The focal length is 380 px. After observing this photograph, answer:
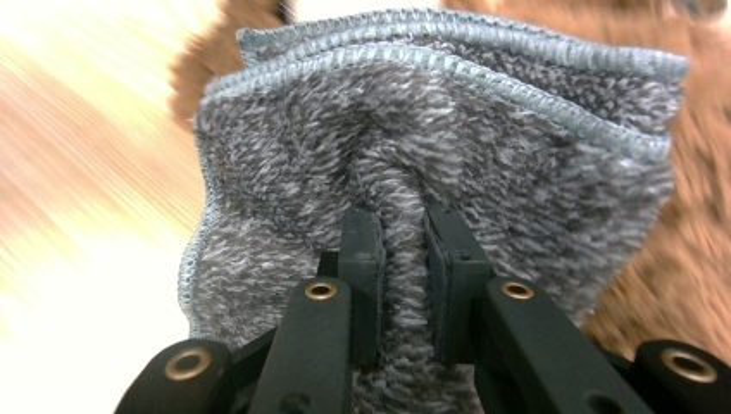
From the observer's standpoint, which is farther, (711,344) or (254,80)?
(711,344)

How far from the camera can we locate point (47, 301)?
0.603ft

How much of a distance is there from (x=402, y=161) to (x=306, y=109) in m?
0.04

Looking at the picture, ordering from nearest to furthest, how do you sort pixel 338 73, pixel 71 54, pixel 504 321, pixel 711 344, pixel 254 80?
1. pixel 504 321
2. pixel 338 73
3. pixel 254 80
4. pixel 711 344
5. pixel 71 54

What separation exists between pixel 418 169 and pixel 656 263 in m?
0.17

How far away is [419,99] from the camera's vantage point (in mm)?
107

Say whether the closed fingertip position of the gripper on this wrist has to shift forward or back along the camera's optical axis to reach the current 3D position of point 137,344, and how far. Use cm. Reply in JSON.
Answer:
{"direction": "forward", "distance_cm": 6.6}

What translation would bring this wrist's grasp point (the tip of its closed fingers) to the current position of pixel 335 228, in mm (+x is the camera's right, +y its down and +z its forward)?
(-18, 1, 10)

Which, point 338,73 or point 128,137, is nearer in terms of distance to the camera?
point 338,73

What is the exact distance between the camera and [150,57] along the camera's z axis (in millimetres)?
245

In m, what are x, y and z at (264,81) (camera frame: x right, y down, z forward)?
(-0.035, -0.043, 0.130)

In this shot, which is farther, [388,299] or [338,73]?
[338,73]

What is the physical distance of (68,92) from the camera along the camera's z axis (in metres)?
0.23

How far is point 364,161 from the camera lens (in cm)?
11.9

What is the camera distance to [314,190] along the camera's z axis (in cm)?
12.6

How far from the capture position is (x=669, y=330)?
192mm

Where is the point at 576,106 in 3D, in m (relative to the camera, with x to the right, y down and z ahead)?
(0.062, -0.030, 0.110)

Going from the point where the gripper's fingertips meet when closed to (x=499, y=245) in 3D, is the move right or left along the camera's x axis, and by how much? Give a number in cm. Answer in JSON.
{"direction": "right", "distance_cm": 3.4}

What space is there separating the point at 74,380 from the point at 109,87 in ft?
0.56

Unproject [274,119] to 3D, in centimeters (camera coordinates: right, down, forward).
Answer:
(-3.1, -3.0, 12.8)

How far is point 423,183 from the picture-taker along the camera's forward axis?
11.8 centimetres

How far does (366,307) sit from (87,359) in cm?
17.0

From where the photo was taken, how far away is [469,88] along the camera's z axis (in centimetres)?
11.2

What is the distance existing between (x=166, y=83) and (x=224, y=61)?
0.04 m

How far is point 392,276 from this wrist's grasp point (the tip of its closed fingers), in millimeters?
20

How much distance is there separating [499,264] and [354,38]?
0.297 ft

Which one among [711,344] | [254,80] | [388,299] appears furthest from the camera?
[711,344]
